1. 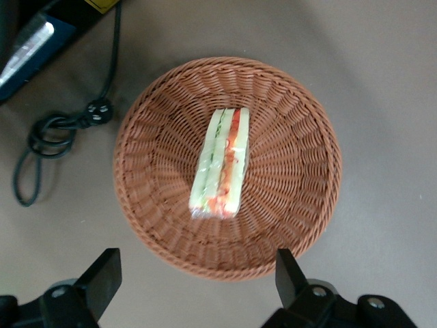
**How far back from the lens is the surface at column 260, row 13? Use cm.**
35.3 centimeters

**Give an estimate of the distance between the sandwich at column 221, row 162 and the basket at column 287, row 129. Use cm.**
12.4 centimeters

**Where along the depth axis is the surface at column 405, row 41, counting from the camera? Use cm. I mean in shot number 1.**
34.4 centimeters

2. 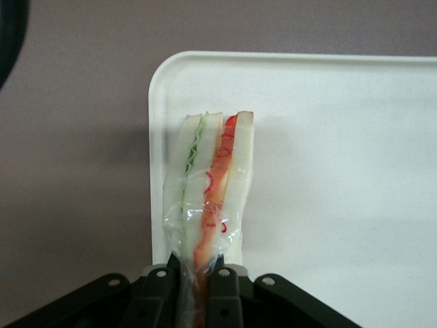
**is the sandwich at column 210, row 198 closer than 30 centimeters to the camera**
yes

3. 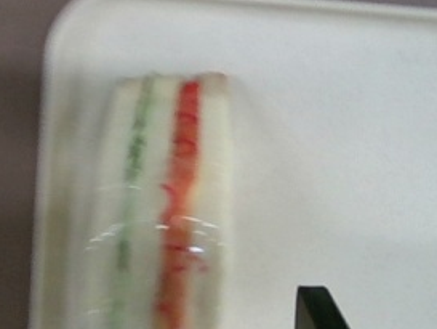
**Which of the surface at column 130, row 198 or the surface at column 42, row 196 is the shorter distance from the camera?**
the surface at column 130, row 198

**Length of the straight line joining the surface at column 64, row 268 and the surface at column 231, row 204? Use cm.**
8.4 centimeters

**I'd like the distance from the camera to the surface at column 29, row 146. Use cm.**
28.1 centimeters

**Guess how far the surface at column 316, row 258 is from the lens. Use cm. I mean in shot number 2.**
23.2 centimeters

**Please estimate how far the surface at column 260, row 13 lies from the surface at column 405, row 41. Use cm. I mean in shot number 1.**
19.3 centimeters

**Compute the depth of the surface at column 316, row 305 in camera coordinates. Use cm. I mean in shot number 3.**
14.0 centimeters

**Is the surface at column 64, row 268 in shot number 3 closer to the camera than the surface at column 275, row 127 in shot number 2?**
no

